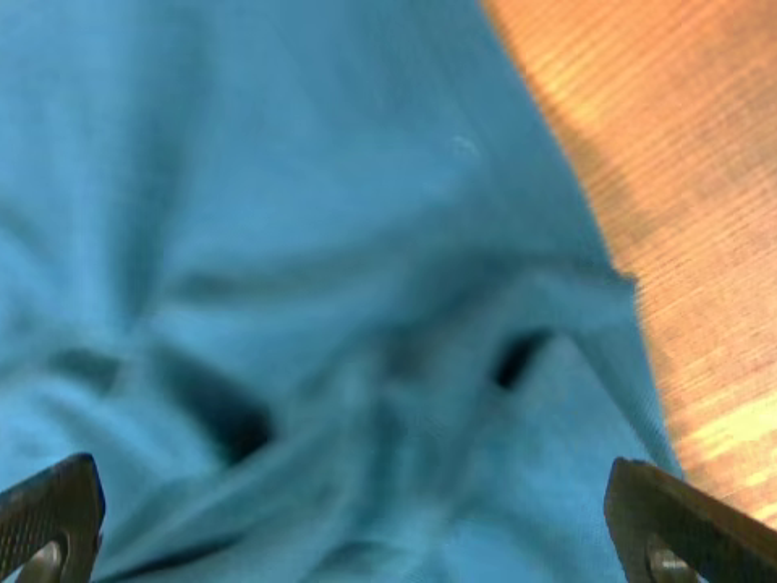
claw tip to the blue cloth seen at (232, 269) distance = 111mm
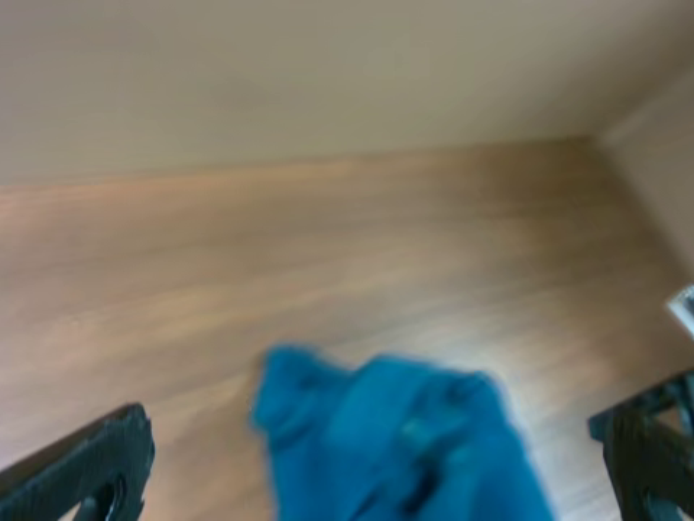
claw tip to the blue garment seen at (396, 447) distance = 331mm
